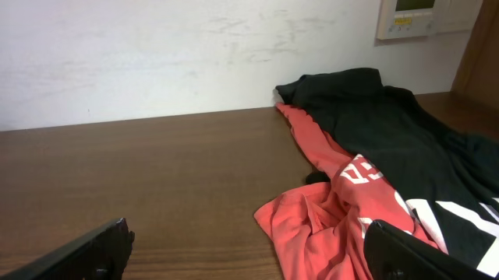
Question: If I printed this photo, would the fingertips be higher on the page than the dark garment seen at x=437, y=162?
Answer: No.

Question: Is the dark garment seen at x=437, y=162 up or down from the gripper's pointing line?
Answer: Down.

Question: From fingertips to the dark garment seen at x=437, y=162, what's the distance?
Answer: About 32.6 cm.

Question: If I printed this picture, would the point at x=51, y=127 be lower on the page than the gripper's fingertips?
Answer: No.

